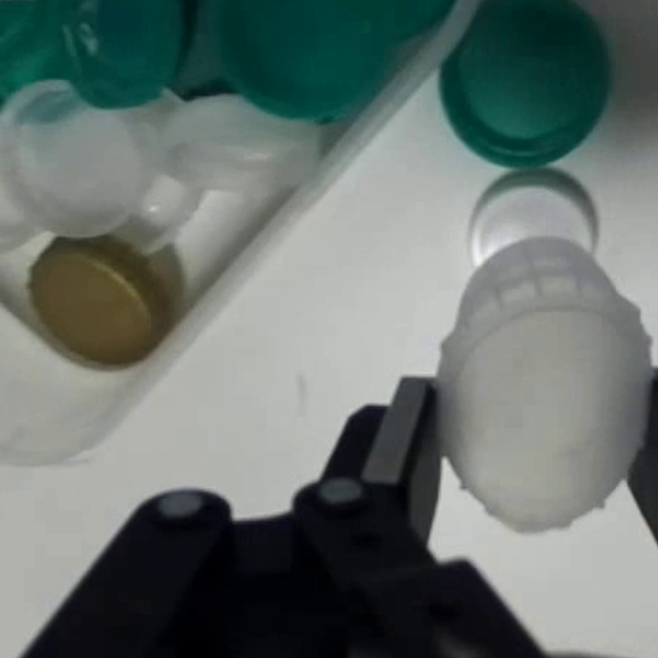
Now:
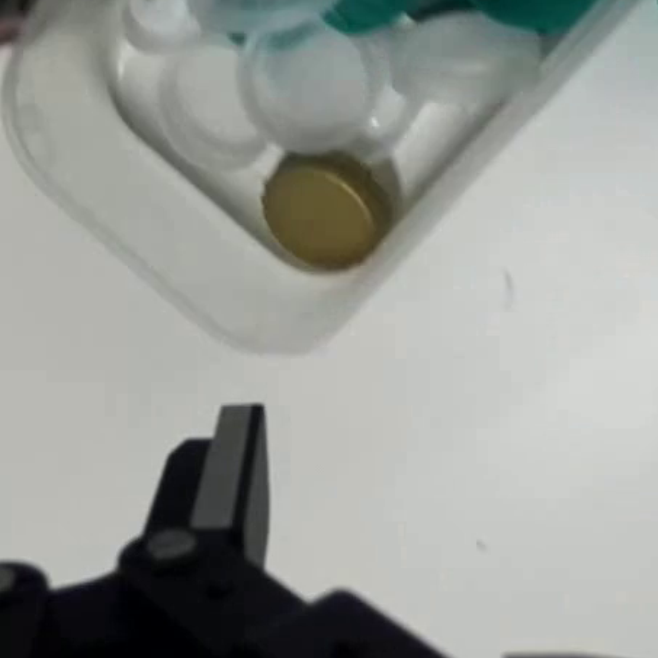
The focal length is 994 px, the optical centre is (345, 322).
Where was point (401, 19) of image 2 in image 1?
[166, 98]
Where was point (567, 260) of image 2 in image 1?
[356, 363]
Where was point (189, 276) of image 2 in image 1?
out of view
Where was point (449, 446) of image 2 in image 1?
hidden
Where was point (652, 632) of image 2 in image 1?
out of view
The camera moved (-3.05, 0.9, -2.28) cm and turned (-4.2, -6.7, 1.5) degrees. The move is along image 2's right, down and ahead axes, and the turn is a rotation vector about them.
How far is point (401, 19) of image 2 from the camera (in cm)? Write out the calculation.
Same point in image 1: (166, 98)
Lens distortion: small
Without the rotation = (166, 98) rotated by (4.2, 6.7, -1.5) degrees = (275, 27)
Parallax in x = 275 - 401 = -126 px
Pixels from centre = 275 - 345 = -70 px
Depth = (focal length * move right - pixels from centre * move ahead) / parallax = (994 * (-3.05) - (-70) * (-2.28)) / (-126) = (-3031.7 - 159.6) / (-126) = -3191.3 / (-126) = 25.3 cm
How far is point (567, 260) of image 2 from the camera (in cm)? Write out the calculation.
Same point in image 1: (356, 363)
Lens distortion: small
Without the rotation = (356, 363) rotated by (4.2, 6.7, -1.5) degrees = (473, 288)
Parallax in x = 473 - 567 = -94 px
Pixels from centre = 473 - 345 = 128 px
Depth = (focal length * move right - pixels from centre * move ahead) / parallax = (994 * (-3.05) - 128 * (-2.28)) / (-94) = (-3031.7 - (-291.84)) / (-94) = -2739.86 / (-94) = 29.1 cm
